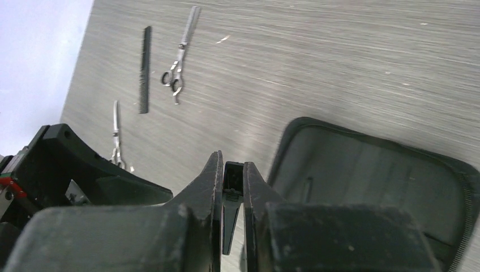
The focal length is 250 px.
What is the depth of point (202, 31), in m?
0.404
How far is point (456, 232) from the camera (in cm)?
20.4
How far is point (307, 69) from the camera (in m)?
0.311
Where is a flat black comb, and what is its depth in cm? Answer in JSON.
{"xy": [145, 69], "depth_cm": 46.7}
